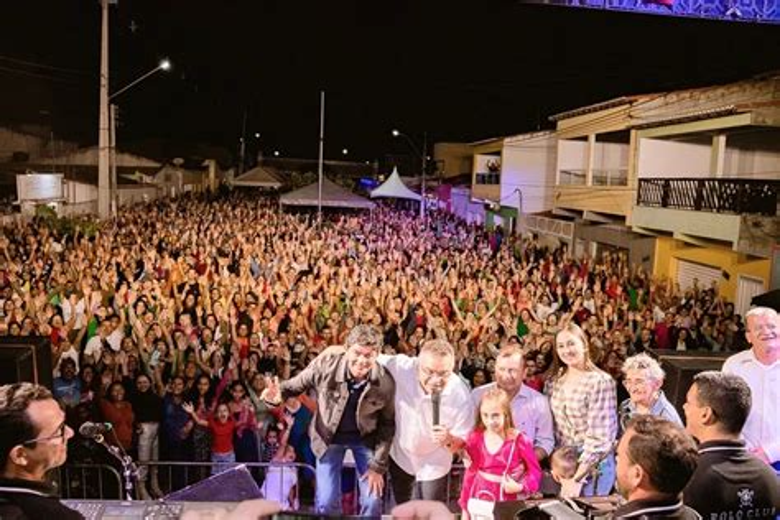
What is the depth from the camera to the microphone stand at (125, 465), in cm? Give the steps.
Edge pixels: (101, 423), (136, 493)
Actual size across the view ~ 35.4 cm
Apparent size = sqrt((136 - 101)**2 + (493 - 423)**2) = 78 px
Focal length ~ 710 px
Distance = focal length * actual size / apparent size = 710 * 35.4 / 78 = 322.2 cm
